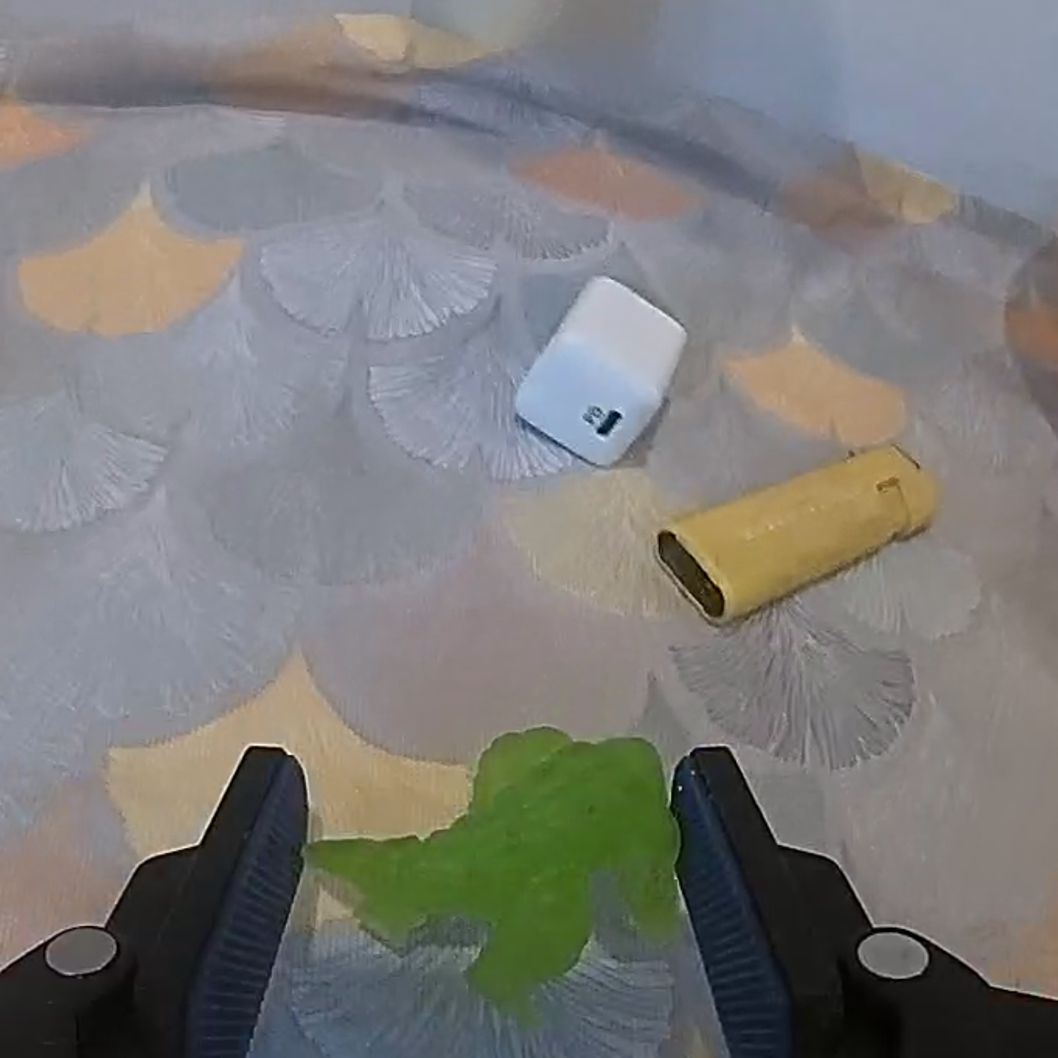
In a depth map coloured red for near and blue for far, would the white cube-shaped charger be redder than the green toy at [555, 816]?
No.
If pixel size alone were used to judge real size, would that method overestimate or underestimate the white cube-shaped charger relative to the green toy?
Underestimate.
